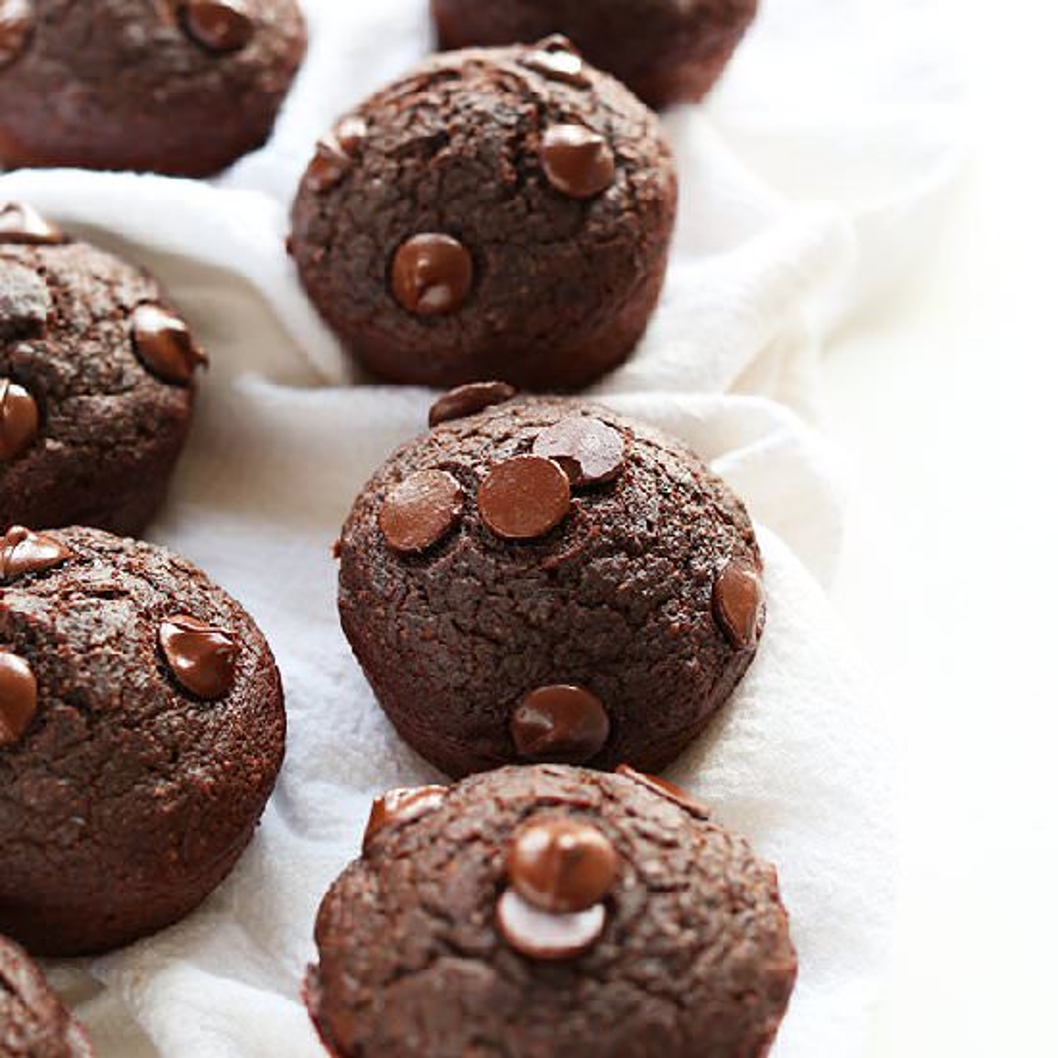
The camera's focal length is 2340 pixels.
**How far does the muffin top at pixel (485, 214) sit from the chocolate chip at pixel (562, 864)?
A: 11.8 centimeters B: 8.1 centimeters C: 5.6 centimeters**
A

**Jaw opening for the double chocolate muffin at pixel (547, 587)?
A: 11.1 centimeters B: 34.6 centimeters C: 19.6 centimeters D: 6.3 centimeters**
D

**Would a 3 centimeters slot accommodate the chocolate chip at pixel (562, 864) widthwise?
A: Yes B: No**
A

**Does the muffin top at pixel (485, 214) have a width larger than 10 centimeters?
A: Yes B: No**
B

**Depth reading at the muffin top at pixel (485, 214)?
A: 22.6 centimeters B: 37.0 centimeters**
B

